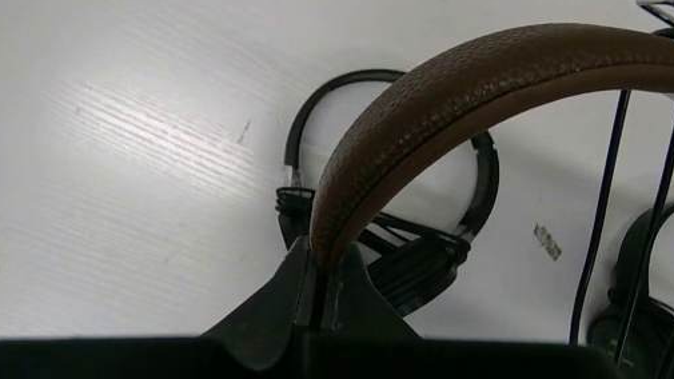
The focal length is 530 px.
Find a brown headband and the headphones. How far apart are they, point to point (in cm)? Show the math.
Brown headband: pixel (502, 74), depth ≈ 10.4 cm
Headphones: pixel (419, 259), depth ≈ 31.9 cm
Difference across the image ≈ 6.6 cm
Depth difference = 31.9 - 10.4 = 21.5 cm
Straight-line distance = √(difference across the image² + depth difference²) = √(6.6² + 21.5²) = 22.5 cm
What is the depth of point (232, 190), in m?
0.362
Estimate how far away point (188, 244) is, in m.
0.359
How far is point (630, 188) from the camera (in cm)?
40.3
